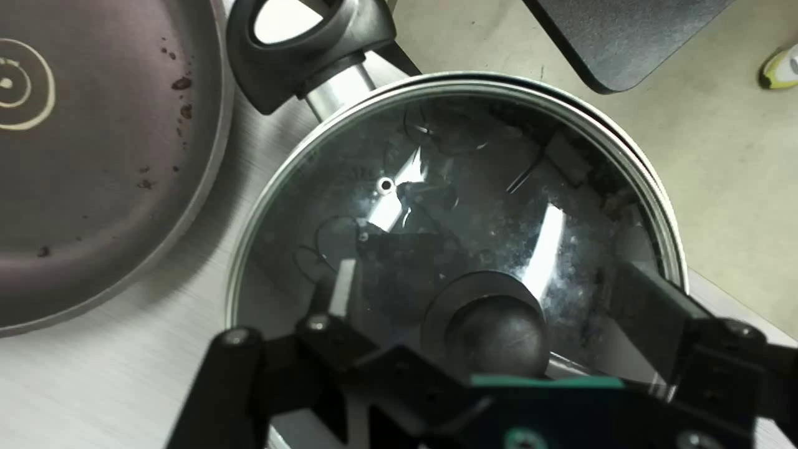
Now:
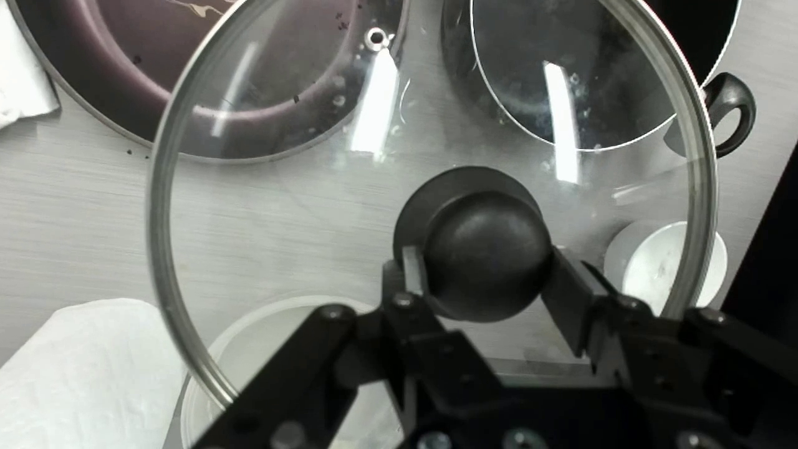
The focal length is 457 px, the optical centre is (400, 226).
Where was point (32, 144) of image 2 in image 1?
out of view
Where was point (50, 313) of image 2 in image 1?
out of view
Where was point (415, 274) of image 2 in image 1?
on the gripper
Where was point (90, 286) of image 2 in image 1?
out of view
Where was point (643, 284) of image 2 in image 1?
out of view
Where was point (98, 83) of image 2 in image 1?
out of view
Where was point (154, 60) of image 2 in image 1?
out of view
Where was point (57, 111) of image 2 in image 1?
out of view
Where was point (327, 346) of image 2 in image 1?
on the gripper
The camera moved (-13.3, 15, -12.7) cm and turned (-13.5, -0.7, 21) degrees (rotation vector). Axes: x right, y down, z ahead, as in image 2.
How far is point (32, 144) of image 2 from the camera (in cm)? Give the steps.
Same point in image 1: out of view, so can't triangulate
Depth by eye ≈ 42.2 cm
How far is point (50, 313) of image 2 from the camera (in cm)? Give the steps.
Same point in image 1: out of view, so can't triangulate
Depth by eye ≈ 47.5 cm
